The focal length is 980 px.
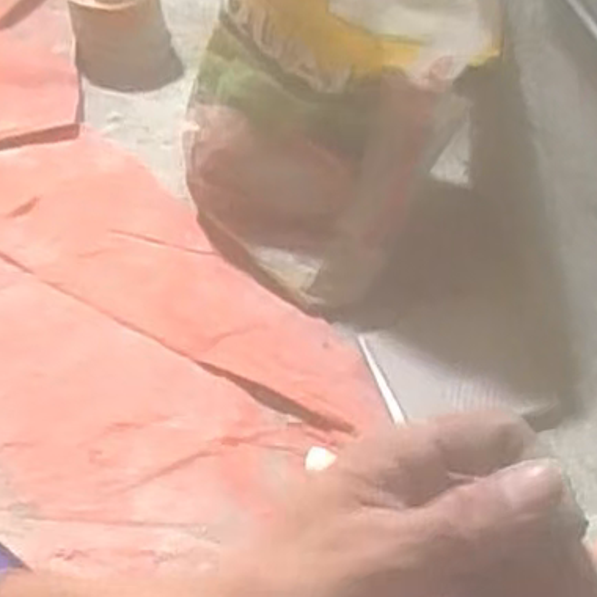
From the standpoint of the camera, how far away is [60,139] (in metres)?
1.21

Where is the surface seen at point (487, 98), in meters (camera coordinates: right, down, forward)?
(0.182, -0.191, 0.952)

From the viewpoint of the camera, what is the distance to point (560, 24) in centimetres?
83.4

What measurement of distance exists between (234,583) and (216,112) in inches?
29.89

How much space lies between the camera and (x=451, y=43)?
2.942 ft

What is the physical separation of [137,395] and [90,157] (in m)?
0.35

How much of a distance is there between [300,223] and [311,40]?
18.1cm

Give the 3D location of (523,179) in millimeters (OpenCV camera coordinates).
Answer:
(214, -113, 930)

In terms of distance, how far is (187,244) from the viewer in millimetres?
1096

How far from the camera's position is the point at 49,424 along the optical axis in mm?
956

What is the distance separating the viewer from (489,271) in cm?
95.8

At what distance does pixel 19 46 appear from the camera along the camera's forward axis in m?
1.34

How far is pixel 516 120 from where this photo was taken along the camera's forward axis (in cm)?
92.6

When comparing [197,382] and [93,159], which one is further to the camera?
[93,159]

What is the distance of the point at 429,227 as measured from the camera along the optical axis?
3.222 ft

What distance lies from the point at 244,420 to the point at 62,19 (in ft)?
2.15

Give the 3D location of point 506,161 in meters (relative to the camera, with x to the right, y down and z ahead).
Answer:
(0.201, -0.133, 0.949)

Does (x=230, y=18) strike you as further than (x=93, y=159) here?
No

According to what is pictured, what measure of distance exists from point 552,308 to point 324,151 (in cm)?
27.3

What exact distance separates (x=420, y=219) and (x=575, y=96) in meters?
0.21

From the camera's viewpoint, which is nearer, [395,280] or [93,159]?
[395,280]
